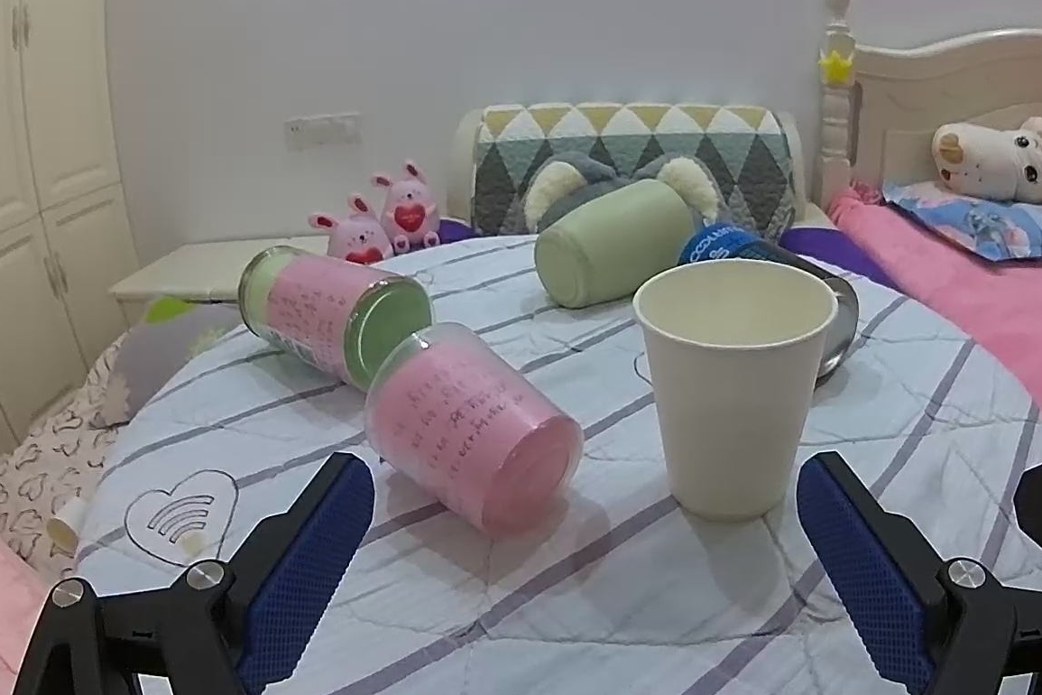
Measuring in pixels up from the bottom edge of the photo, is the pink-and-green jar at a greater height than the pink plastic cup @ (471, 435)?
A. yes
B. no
A

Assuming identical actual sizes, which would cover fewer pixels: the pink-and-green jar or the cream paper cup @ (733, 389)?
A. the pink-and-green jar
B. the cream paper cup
A

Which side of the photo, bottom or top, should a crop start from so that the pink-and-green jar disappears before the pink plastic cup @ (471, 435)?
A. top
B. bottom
A

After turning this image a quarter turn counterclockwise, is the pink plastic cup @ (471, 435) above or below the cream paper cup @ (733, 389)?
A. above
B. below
B

